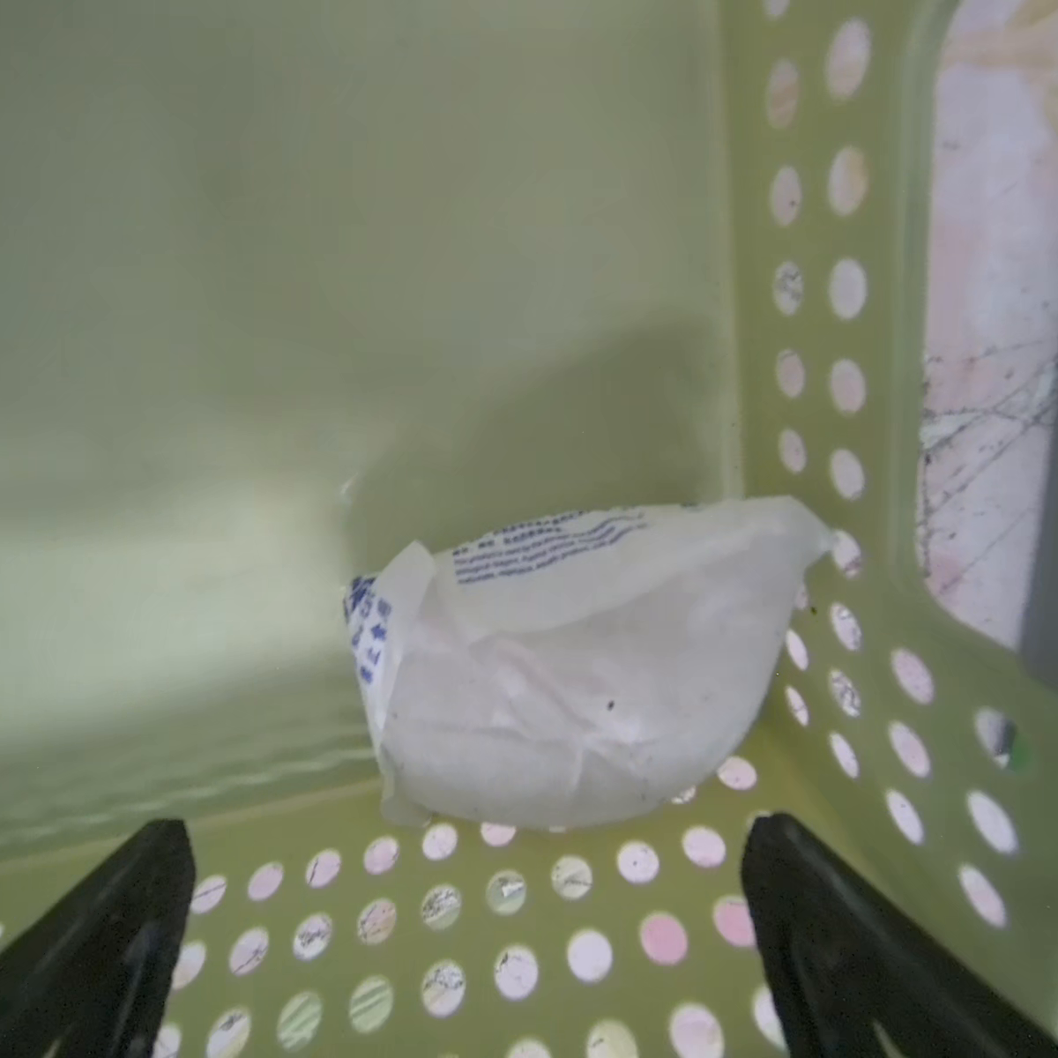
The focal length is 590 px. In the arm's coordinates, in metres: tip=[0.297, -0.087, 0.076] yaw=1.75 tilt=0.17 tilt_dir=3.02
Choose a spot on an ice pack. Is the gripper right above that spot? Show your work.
Ice pack: at (578, 678)
Going straight down, the gripper lands at: (462, 732)
Gap right in the picture ≈ 0.023 m
Gap up in the picture ≈ 0.013 m
Picture right, in the arm's axes = (cos(yaw), sin(yaw)) = (cos(1.75), sin(1.75)) = (-0.178, 0.984)
Picture up, in the arm's axes = (-sin(yaw), cos(yaw)) = (-0.984, -0.178)
Move = gap right · picture right + gap up · picture up = 0.023 · (-0.178, 0.984) + 0.013 · (-0.984, -0.178) = (-0.017, 0.020) m
Target = tip + move = (0.297, -0.087) + (-0.017, 0.020) = (0.280, -0.067) m
Distance to move = √((-0.017)² + 0.020²) = 0.026 m
Lined up (within 0.02 m)? 0.026 ≥ 0.02, so no
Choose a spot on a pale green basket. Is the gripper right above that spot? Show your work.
Pale green basket: at (815, 384)
Going straight down, the gripper lands at: (462, 732)
Gap right in the picture ≈ 0.066 m
Gap up in the picture ≈ 0.065 m
Picture right, in the arm's axes = (cos(yaw), sin(yaw)) = (cos(1.75), sin(1.75)) = (-0.178, 0.984)
Picture up, in the arm's axes = (-sin(yaw), cos(yaw)) = (-0.984, -0.178)
Move = gap right · picture right + gap up · picture up = 0.066 · (-0.178, 0.984) + 0.065 · (-0.984, -0.178) = (-0.076, 0.053) m
Target = tip + move = (0.297, -0.087) + (-0.076, 0.053) = (0.221, -0.034) m
Distance to move = √((-0.076)² + 0.053²) = 0.093 m
Lined up (within 0.02 m)? 0.093 ≥ 0.02, so no
